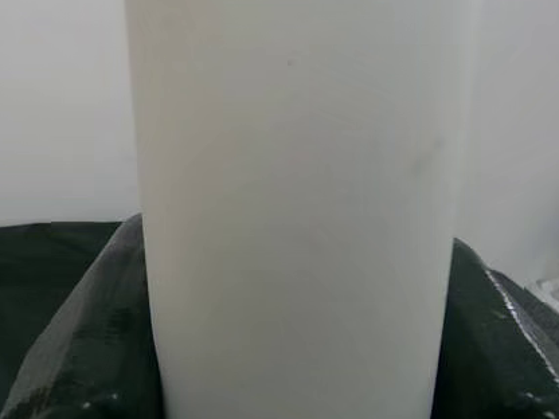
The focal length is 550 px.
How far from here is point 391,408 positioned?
0.060 metres

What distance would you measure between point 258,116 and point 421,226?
2.0 centimetres

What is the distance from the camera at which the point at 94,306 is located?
6.1 centimetres

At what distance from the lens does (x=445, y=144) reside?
0.059 metres

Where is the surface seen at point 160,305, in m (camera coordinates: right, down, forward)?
(-0.013, 0.011, 0.061)

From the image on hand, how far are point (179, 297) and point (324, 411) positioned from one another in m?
0.019

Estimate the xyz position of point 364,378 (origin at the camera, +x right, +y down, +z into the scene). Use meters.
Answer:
(0.009, 0.017, 0.058)

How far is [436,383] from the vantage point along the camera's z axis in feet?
0.213

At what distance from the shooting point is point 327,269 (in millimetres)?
55

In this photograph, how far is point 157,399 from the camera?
2.38 inches

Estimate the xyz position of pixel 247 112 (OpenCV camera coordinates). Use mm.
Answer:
(-3, -10, 55)

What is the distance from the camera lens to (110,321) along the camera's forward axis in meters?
0.059

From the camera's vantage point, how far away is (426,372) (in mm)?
63

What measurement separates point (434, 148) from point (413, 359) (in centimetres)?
2.3

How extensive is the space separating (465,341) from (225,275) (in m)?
0.028

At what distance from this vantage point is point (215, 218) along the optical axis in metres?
0.056
